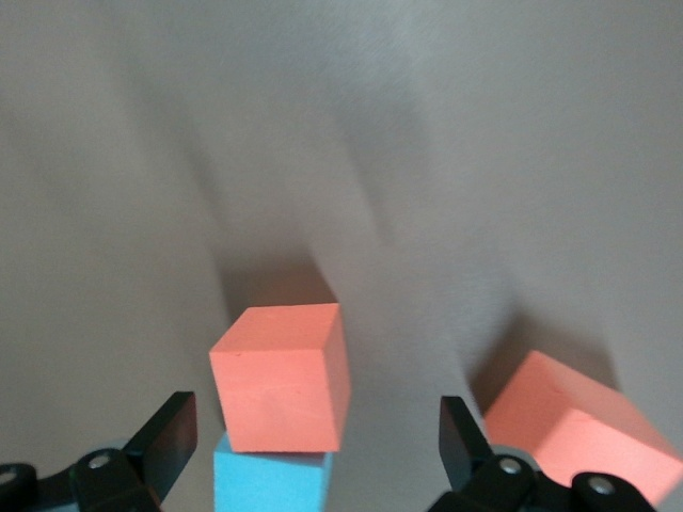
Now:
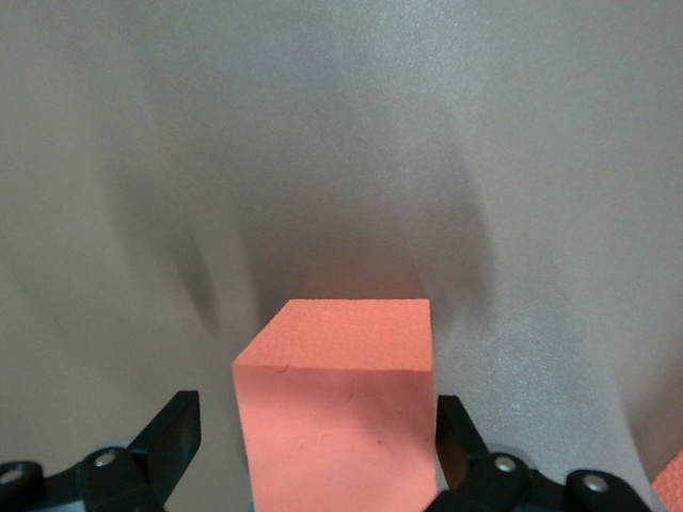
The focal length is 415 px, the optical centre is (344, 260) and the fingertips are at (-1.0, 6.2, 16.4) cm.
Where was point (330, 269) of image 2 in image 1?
[274, 286]
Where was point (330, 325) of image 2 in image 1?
[270, 326]
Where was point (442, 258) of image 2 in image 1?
[347, 276]
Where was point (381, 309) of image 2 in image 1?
[305, 312]
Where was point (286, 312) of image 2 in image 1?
[244, 316]
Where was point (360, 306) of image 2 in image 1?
[292, 310]
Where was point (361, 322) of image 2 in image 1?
[290, 322]
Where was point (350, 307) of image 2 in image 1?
[286, 311]
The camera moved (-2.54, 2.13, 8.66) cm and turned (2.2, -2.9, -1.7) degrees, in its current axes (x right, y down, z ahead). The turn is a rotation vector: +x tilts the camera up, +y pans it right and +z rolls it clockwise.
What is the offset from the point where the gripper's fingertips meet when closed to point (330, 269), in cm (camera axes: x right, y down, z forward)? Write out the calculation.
Match in image 1: (274, 286)
Lens distortion: small
With the camera's turn undone = (274, 286) rotated by (-2.2, 2.9, 1.7) degrees = (294, 300)
Shift in x = 294 - 330 = -36 px
Pixels from centre = 294 - 344 = -50 px
Depth = (focal length × move right - pixels from centre × move ahead) / shift = (415 × (-2.54) - (-50) × 8.66) / (-36) = (-1054.1 - (-433)) / (-36) = -621.1 / (-36) = 17.3 cm
Right of the camera = (x - centre x) × depth / focal length = (330 - 344) × 17.3 / 415 = -0.6 cm
Down from the camera = (y - centre y) × depth / focal length = (269 - 260) × 17.3 / 415 = 0.4 cm
Offset = (right, down, depth) - fingertips = (-0.6, 0.4, 17.3) - (-1.0, 6.2, 16.4) = (0.4, -5.8, 0.9) cm
Between the fingers? no
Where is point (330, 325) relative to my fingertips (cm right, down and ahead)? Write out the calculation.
Match in image 1: (270, 326)
Lens distortion: small
With the camera's turn undone = (270, 326) rotated by (-2.2, 2.9, 1.7) degrees = (289, 340)
Shift in x = 289 - 330 = -41 px
Pixels from centre = 289 - 344 = -55 px
Depth = (focal length × move right - pixels from centre × move ahead) / shift = (415 × (-2.54) - (-55) × 8.66) / (-41) = (-1054.1 - (-476.3)) / (-41) = -577.8 / (-41) = 14.1 cm
Right of the camera = (x - centre x) × depth / focal length = (330 - 344) × 14.1 / 415 = -0.5 cm
Down from the camera = (y - centre y) × depth / focal length = (325 - 260) × 14.1 / 415 = 2.2 cm
Offset = (right, down, depth) - fingertips = (-0.5, 2.2, 14.1) - (-1.0, 6.2, 16.4) = (0.5, -4.0, -2.3) cm
Between the fingers? no
